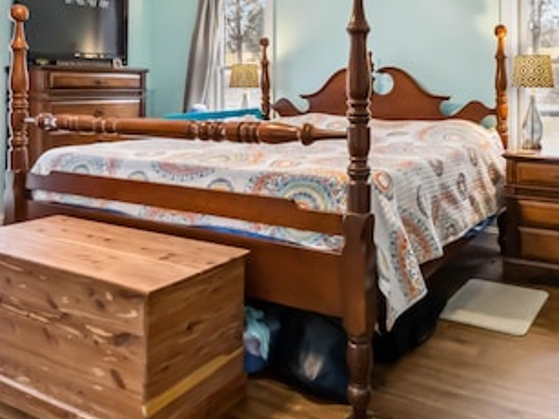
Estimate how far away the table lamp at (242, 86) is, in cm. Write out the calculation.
Edges: (243, 63), (243, 107)
Actual size ≈ 38.0 cm
Size in pixels = 107 - 63 = 44 px
Focal length ≈ 570 px
Depth = focal length × actual size / size in pixels = 570 × 38.0 / 44 = 492.3 cm
